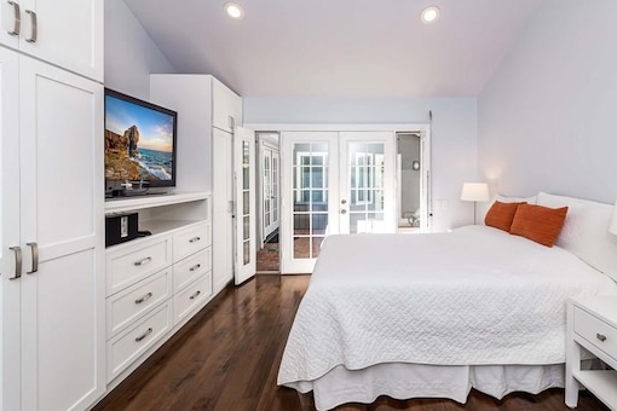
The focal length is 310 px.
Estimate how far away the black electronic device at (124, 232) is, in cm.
186.9
